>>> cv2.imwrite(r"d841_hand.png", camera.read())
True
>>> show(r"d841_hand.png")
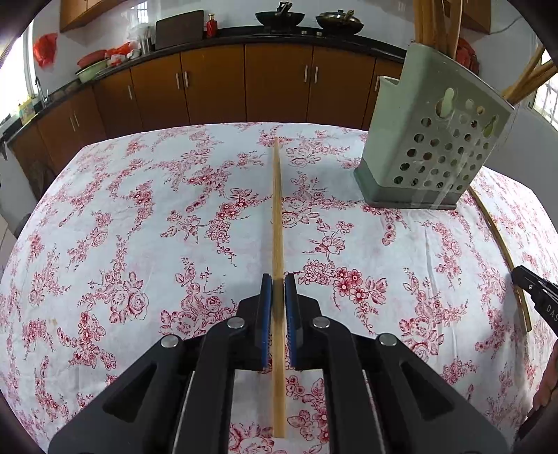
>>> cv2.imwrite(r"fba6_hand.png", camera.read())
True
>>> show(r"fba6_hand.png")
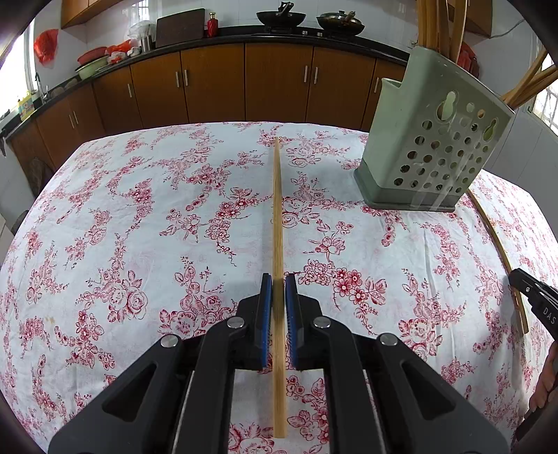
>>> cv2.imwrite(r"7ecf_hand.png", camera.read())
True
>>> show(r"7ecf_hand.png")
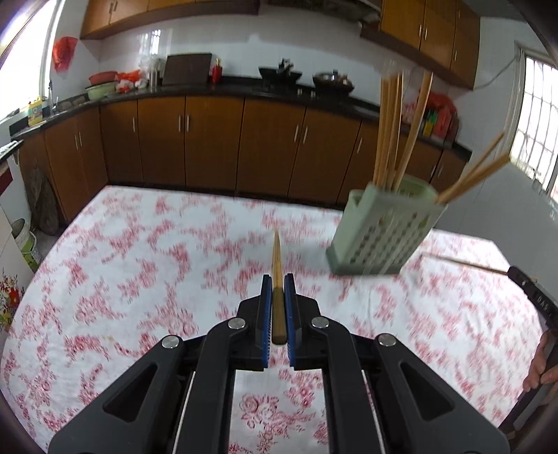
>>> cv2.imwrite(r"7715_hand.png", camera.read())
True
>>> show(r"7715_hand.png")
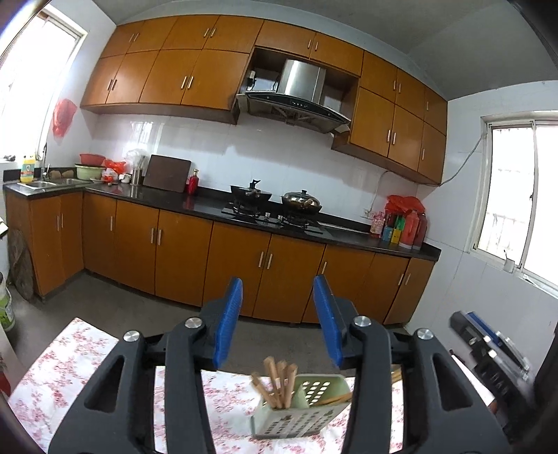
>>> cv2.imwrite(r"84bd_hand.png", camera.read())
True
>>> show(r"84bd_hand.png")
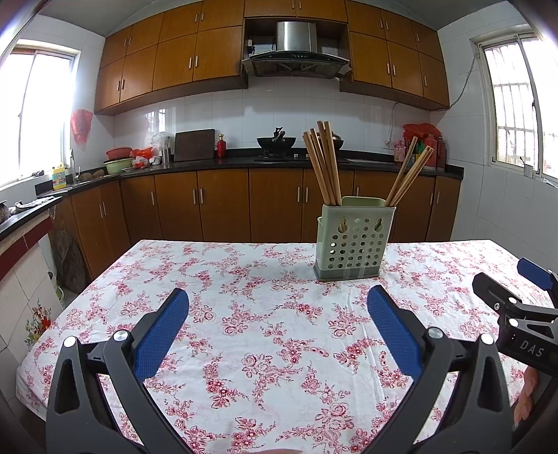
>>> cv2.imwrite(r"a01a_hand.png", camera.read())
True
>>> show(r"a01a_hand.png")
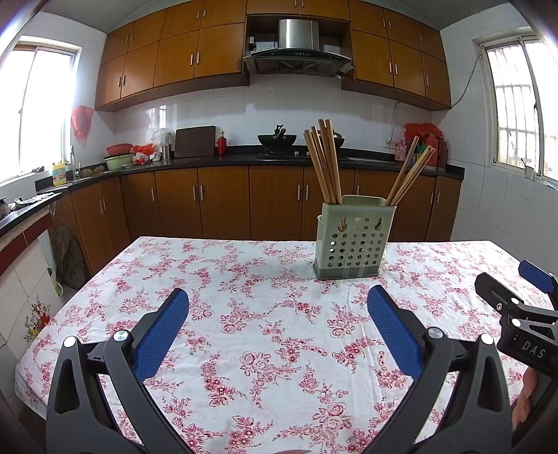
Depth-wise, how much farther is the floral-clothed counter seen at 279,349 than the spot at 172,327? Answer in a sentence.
Depth difference is 13.7 centimetres.

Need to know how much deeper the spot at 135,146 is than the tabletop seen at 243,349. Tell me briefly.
Something like 146.0 centimetres.

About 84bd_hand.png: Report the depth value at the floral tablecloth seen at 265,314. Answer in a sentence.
The camera is 28.5 centimetres from the floral tablecloth seen at 265,314.

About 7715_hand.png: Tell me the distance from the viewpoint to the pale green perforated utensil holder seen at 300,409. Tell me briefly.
19.9 centimetres.

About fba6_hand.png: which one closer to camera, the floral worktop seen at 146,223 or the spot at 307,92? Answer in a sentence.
The floral worktop seen at 146,223 is closest.

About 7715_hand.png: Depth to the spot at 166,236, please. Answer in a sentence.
Its depth is about 123.8 centimetres.

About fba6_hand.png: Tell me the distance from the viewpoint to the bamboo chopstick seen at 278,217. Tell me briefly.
15.4 centimetres or so.

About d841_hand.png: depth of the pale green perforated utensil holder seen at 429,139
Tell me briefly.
Estimated at 11.8 centimetres.

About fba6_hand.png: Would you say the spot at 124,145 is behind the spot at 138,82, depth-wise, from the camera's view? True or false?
false

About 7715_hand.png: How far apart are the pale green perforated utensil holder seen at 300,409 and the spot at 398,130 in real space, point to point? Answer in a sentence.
My estimate is 188.8 centimetres.

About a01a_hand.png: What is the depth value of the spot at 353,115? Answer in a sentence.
It's roughly 172.9 centimetres from the lens.

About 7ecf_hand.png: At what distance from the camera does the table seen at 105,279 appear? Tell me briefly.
Roughly 19.6 centimetres.

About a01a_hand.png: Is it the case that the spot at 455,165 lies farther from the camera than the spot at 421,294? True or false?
true

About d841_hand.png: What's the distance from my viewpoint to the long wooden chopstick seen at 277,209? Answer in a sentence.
It's roughly 16.1 centimetres from the lens.

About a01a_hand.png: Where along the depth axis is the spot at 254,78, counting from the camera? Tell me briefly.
About 161.7 centimetres.

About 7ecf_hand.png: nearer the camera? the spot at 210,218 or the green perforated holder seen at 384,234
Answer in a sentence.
The green perforated holder seen at 384,234 sits closer.

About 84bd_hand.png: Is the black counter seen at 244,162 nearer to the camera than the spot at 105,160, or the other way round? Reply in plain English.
The black counter seen at 244,162, by the look of it.

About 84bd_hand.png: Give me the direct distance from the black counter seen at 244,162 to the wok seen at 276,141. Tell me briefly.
28.5 centimetres

